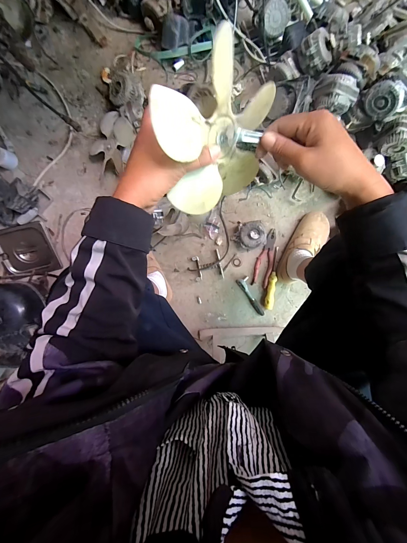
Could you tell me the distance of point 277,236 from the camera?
789 millimetres

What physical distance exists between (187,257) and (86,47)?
660 mm

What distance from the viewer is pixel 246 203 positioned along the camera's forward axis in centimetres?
77.4

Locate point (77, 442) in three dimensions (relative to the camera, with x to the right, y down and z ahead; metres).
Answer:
(-0.076, 0.103, 0.145)

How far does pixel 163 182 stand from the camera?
27.3 centimetres

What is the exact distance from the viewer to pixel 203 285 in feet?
2.60

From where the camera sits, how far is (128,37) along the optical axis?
705 millimetres

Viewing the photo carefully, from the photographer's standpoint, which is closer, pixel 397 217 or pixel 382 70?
pixel 397 217

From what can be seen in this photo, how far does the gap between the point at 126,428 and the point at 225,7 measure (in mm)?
958

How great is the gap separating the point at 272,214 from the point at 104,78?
2.103ft

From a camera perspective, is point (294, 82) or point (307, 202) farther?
point (307, 202)

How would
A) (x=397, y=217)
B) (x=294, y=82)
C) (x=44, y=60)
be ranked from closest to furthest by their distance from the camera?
(x=397, y=217) < (x=294, y=82) < (x=44, y=60)

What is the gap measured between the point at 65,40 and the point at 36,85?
15.0cm

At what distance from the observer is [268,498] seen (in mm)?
143

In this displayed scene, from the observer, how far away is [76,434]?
14.8cm

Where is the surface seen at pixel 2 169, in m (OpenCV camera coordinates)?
(-0.606, -0.307, 0.731)

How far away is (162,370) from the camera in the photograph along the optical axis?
0.723ft

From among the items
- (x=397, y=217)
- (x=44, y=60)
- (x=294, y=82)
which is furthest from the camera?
(x=44, y=60)

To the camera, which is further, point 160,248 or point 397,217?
point 160,248

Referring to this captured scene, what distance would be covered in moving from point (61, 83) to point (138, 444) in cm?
91.2

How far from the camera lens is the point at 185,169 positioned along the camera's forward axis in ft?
0.92

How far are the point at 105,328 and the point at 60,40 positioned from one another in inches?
34.28

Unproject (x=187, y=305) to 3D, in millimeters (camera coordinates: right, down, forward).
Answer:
(-55, 112, 802)
